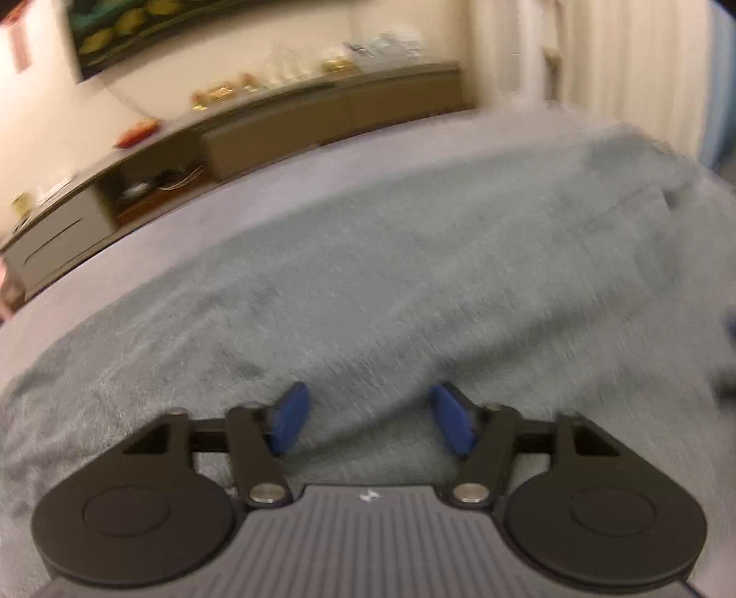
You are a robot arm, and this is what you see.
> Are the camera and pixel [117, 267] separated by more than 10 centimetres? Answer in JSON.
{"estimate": true}
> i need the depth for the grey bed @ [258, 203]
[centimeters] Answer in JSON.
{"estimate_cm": 36.5}
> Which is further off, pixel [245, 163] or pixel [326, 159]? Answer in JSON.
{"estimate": "pixel [245, 163]"}
